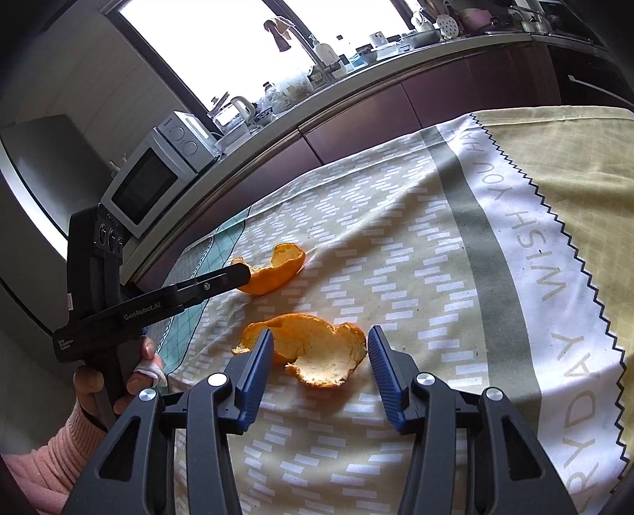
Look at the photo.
From where the picture was taken, the tabletop near [456, 277] is about 123 mm away.
The distance from the camera to the point at [298, 385] is 135 mm.
Between the point at [210, 253] and the point at [380, 338], the one lying at greater depth is the point at [210, 253].
The point at [159, 117] lies at roughly 785 mm from the camera.
Of the point at [124, 264] and the point at [395, 456], the more distant from the viewpoint is the point at [124, 264].
The distance from the camera to the point at [216, 234] is 400 mm.
As the crow flies, the point at [216, 234] to the tabletop near [456, 277] is 385 mm.
